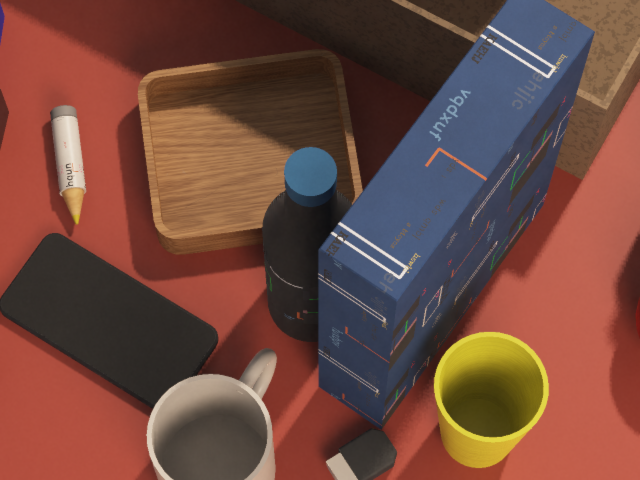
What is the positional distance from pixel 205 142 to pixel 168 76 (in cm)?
5.3

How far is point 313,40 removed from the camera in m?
1.394

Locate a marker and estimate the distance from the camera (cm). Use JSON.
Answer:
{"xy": [68, 158], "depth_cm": 134.3}

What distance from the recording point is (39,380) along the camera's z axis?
1.308 metres

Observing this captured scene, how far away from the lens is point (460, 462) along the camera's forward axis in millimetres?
1285

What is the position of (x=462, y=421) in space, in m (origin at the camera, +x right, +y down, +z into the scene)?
(0.094, 0.120, 1.294)

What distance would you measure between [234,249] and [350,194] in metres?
0.089

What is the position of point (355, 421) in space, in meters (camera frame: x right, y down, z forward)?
(0.024, 0.120, 1.299)

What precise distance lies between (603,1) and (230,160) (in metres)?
0.292

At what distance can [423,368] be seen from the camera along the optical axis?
130.0 centimetres

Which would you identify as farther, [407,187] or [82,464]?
[82,464]

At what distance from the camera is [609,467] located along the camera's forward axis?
1288mm

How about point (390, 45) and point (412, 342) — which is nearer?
point (412, 342)

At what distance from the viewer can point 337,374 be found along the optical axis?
1248 mm

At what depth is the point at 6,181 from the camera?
53.44 inches

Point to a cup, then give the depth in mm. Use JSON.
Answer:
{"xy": [488, 396], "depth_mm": 1293}

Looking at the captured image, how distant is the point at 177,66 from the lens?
1.388 meters

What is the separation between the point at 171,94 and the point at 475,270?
27.2 centimetres

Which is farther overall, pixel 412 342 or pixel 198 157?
pixel 198 157
